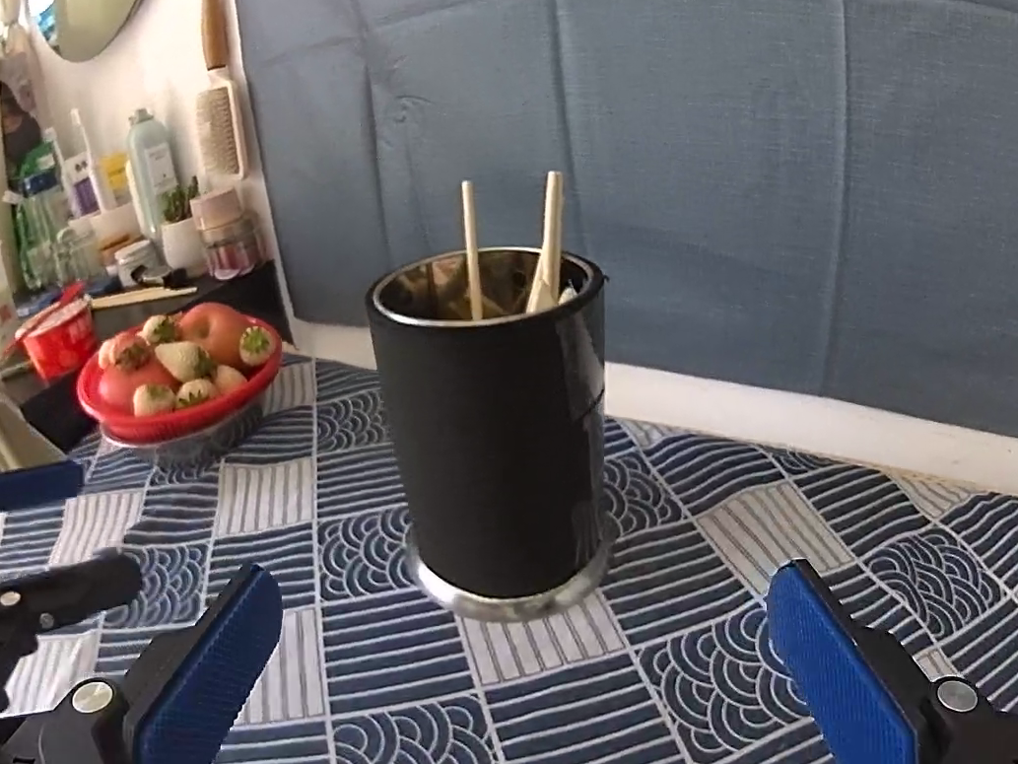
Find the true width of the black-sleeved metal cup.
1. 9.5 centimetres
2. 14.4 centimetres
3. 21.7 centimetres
1
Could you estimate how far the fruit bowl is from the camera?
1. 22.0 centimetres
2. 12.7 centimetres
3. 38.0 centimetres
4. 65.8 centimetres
3
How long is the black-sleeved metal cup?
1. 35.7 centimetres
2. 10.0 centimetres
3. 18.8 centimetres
3
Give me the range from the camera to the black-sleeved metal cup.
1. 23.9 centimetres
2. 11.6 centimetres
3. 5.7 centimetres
1
